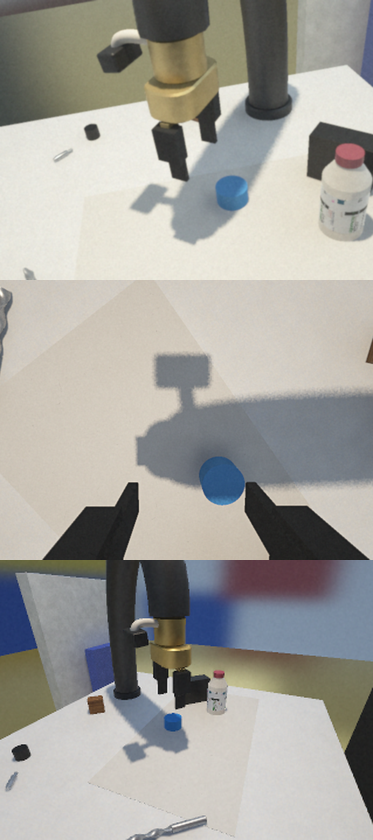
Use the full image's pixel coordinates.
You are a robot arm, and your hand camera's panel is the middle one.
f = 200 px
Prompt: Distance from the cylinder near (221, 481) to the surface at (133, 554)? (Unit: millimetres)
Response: Roughly 148 millimetres.

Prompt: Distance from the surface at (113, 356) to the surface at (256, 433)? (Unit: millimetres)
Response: Roughly 183 millimetres.

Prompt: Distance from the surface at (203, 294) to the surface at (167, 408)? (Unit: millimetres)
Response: Roughly 127 millimetres.

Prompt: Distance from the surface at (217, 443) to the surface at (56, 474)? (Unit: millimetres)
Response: Roughly 189 millimetres.

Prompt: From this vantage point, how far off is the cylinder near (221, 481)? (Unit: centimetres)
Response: The camera is 21.4 centimetres from the cylinder near (221, 481).

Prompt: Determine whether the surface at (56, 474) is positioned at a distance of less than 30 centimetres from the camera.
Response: Yep.

